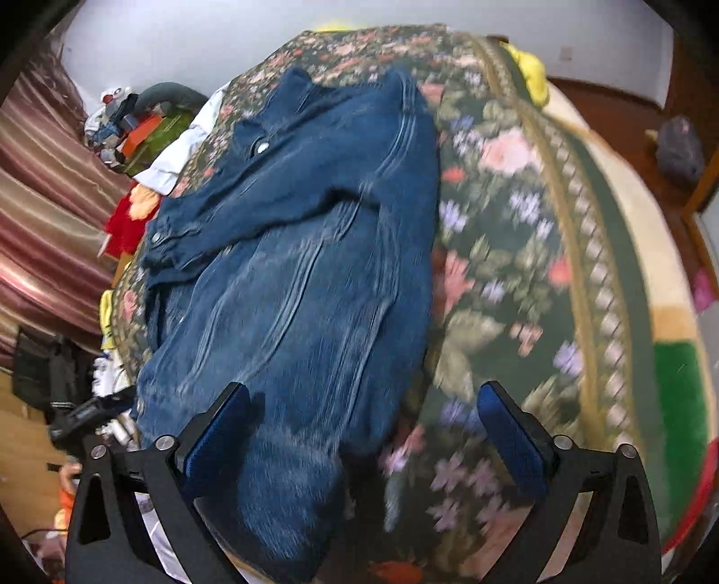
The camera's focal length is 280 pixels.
Is the gap between the camera and point (217, 194) smaller than 90 cm? Answer yes or no.
yes

How far would I have to move to get from point (379, 270) to point (518, 116) in a straight line, in cm? Use a full sentence.
The straight-line distance between point (379, 270) and point (518, 116) is 22.3 cm.

Roughly how far is point (217, 194) from point (538, 101) in the actual scene, in cm? Use a full sentence.
A straight line from point (217, 194) to point (538, 101) would be 52.5 cm long.

Could you estimate how far point (427, 123) is from the camera, in cm? Use a full sentence.
Relative to the camera, point (427, 123) sits at a depth of 22.0 cm.

Say the depth of point (538, 101). [cm] Use a full sentence.
From the viewpoint of this photo, point (538, 101) is 27.4 cm away.

Is point (567, 302) nearer than 30 cm to the camera or not? Answer yes or no.
yes

Distance, point (427, 123) to point (567, 302), in cm? Use a full sentence.
From point (427, 123) to point (567, 302) it is 20.2 cm.

what depth is point (425, 133) at
[cm] Use a full sentence.
From where the picture was taken, point (425, 133) is about 21.6 cm away.

